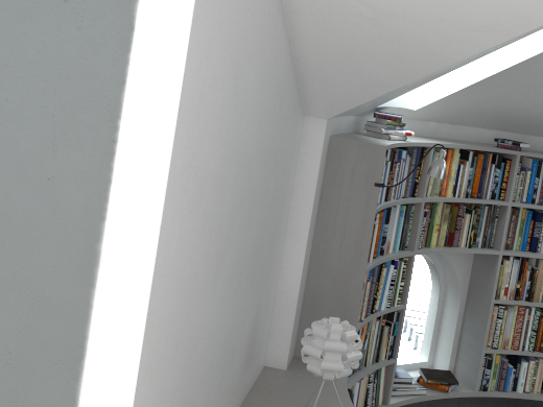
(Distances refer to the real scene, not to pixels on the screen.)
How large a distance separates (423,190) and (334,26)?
2.53 meters

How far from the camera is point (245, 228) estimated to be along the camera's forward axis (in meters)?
4.09

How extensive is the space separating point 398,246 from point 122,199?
3823 mm

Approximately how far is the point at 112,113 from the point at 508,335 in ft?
16.8

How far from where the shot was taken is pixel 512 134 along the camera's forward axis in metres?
7.14

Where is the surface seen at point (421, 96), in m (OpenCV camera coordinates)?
(1.05, -0.75, 6.40)

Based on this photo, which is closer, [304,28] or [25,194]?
[25,194]

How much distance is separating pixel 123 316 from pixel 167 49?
0.79 metres

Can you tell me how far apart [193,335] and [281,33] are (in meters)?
1.39

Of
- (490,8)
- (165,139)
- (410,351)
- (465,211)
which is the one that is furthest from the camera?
(410,351)

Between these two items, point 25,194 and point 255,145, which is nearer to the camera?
point 25,194

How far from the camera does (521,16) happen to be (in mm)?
3560

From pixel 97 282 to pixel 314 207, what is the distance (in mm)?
2730

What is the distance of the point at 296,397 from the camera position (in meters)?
5.08

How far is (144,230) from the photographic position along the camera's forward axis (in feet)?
9.04

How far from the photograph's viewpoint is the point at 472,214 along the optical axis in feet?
22.4

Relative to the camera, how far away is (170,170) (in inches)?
108

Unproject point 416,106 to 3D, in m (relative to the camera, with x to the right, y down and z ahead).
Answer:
(1.02, -0.68, 6.43)

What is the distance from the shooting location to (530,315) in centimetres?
714

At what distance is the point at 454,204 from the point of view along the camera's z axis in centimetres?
673

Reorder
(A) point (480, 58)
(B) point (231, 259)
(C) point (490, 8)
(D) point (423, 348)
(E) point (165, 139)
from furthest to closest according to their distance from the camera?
(D) point (423, 348)
(A) point (480, 58)
(B) point (231, 259)
(C) point (490, 8)
(E) point (165, 139)

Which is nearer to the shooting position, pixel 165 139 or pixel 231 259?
pixel 165 139

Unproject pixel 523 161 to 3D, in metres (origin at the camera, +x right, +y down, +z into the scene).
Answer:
(1.96, -0.32, 7.06)
